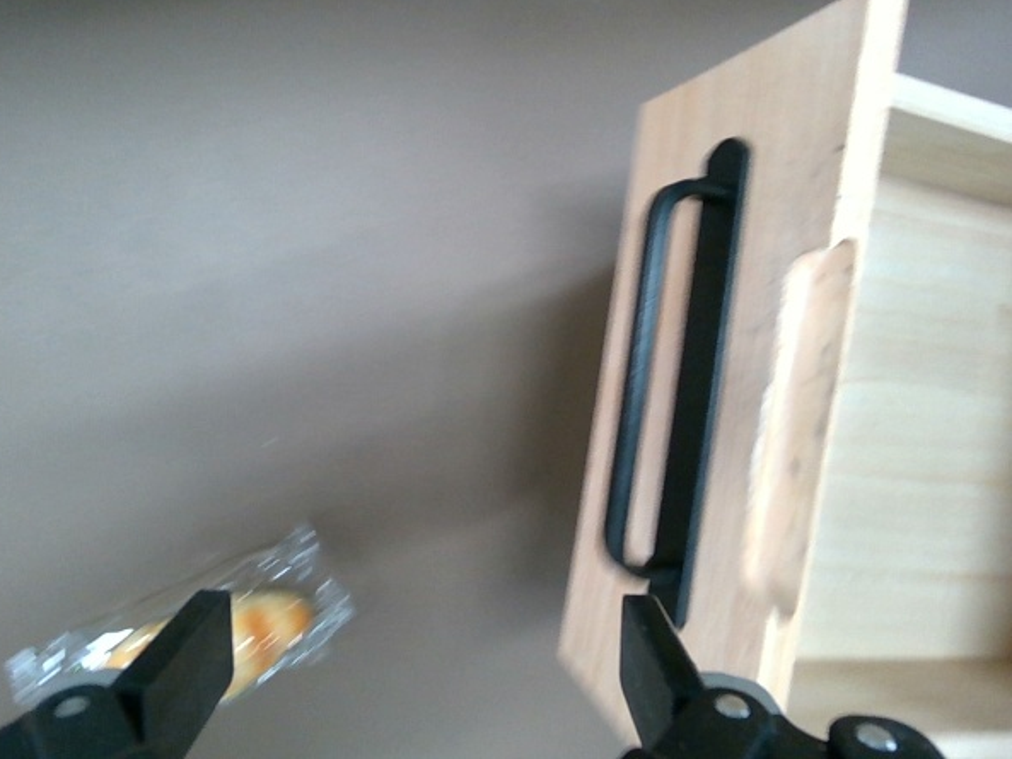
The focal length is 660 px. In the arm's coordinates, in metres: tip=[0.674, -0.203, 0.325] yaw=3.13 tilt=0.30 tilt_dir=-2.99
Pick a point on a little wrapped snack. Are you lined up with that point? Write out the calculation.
Little wrapped snack: at (268, 626)
Going straight down, the gripper lands at: (316, 382)
Offset right in the picture ≈ -0.041 m
Offset up in the picture ≈ -0.166 m
Picture right, in the arm's axes = (cos(yaw), sin(yaw)) = (cos(3.13), sin(3.13)) = (-1.000, 0.012)
Picture up, in the arm's axes = (-sin(yaw), cos(yaw)) = (-0.012, -1.000)
Move = offset right × picture right + offset up × picture up = -0.041 × (-1.000, 0.012) + (-0.166) × (-0.012, -1.000) = (0.043, 0.166) m
Target = tip + move = (0.674, -0.203) + (0.043, 0.166) = (0.717, -0.037) m
Distance to move = √(0.043² + 0.166²) = 0.171 m
Lined up (within 0.02 m)? 0.171 ≥ 0.02, so no
